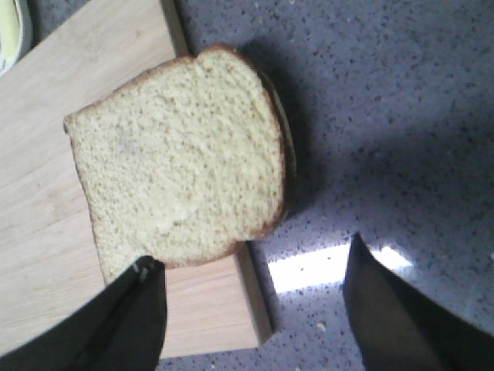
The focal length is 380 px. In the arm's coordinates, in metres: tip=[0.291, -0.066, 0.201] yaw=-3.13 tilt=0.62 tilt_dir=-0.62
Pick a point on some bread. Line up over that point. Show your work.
Bread: pixel (184, 154)
Where the gripper would land: (344, 234)
Error right in the picture ≈ -0.075 m
Error up in the picture ≈ 0.044 m
Picture right, in the arm's axes = (cos(yaw), sin(yaw)) = (cos(-3.13), sin(-3.13)) = (-1.000, -0.012)
Picture up, in the arm's axes = (-sin(yaw), cos(yaw)) = (0.012, -1.000)
Move = error right × picture right + error up × picture up = -0.075 × (-1.000, -0.012) + 0.044 × (0.012, -1.000) = (0.076, -0.043) m
New position = tip + move = (0.291, -0.066) + (0.076, -0.043) = (0.367, -0.109) m
Length of the move = √(0.076² + (-0.043)²) = 0.087 m
Lined up to begin with (within 0.02 m)? 0.087 ≥ 0.02, so no
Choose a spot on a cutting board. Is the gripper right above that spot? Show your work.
Cutting board: pixel (110, 42)
Where the gripper would land: (344, 234)
Error right in the picture ≈ -0.148 m
Error up in the picture ≈ 0.122 m
Picture right, in the arm's axes = (cos(yaw), sin(yaw)) = (cos(-3.13), sin(-3.13)) = (-1.000, -0.012)
Picture up, in the arm's axes = (-sin(yaw), cos(yaw)) = (0.012, -1.000)
Move = error right × picture right + error up × picture up = -0.148 × (-1.000, -0.012) + 0.122 × (0.012, -1.000) = (0.149, -0.120) m
New position = tip + move = (0.291, -0.066) + (0.149, -0.120) = (0.440, -0.186) m
Length of the move = √(0.149² + (-0.120)²) = 0.191 m
Lined up (within 0.02 m)? 0.191 ≥ 0.02, so no
